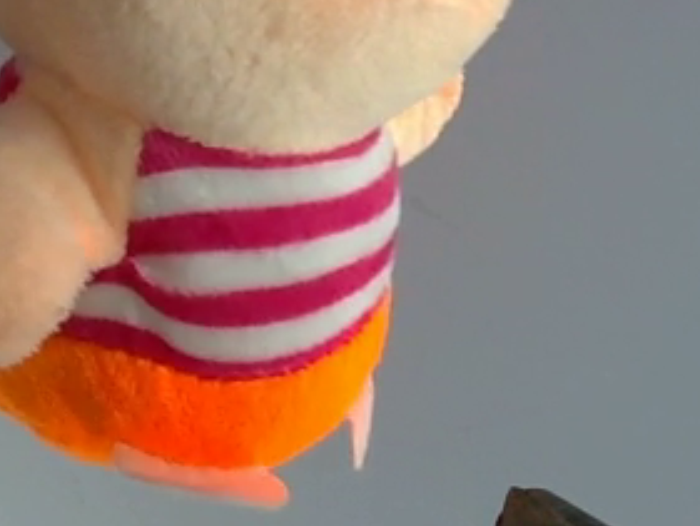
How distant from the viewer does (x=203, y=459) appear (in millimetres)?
156

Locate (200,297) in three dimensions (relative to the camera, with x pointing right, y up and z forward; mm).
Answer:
(-21, -5, 139)

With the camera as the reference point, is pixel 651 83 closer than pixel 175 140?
No

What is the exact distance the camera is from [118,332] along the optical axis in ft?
0.481

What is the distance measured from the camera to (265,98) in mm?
124

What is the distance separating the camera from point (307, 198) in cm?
13.5

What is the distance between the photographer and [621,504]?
1.184ft

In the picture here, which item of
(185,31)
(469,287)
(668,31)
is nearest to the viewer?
(185,31)

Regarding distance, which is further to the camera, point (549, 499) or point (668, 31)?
point (668, 31)

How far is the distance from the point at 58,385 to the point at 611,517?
0.874 ft

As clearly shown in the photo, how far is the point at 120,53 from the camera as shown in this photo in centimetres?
12.1

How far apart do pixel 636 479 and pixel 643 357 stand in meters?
0.052

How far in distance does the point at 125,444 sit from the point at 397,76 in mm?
73

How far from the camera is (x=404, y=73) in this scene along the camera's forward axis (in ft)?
0.427

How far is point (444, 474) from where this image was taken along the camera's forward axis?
0.343 meters

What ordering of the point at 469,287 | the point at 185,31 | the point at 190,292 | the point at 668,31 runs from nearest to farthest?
the point at 185,31
the point at 190,292
the point at 668,31
the point at 469,287

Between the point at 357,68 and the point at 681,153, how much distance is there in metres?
0.195

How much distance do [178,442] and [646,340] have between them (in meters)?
0.216

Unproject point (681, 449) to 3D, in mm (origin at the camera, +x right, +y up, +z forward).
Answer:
(117, -67, 348)

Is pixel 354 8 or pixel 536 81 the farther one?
pixel 536 81

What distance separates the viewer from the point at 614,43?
0.283m

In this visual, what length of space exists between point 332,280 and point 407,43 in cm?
3.6

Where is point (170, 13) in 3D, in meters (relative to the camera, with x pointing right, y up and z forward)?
(-0.021, 0.029, 0.116)
